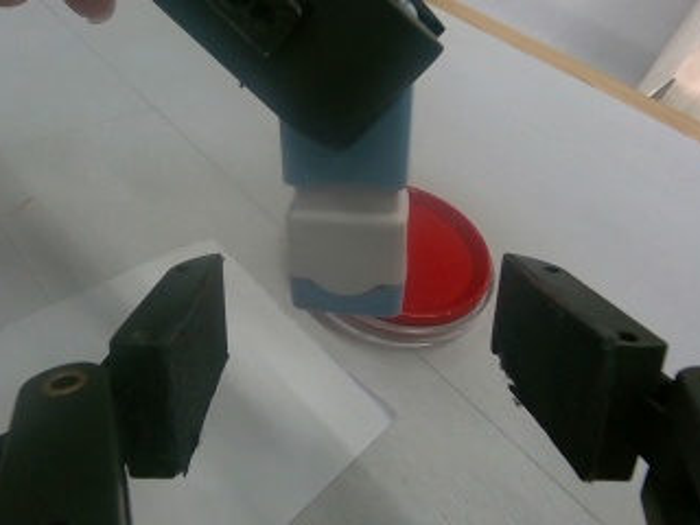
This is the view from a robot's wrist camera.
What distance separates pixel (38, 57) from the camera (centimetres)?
approximately 25.1 cm
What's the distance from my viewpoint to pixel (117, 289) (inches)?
approximately 6.5 in
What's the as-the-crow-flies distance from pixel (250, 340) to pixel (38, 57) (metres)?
approximately 0.216 m
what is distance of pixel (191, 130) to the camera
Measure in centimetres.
approximately 23.7 cm
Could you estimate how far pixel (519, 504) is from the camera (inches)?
approximately 5.8 in
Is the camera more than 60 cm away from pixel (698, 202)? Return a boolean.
false
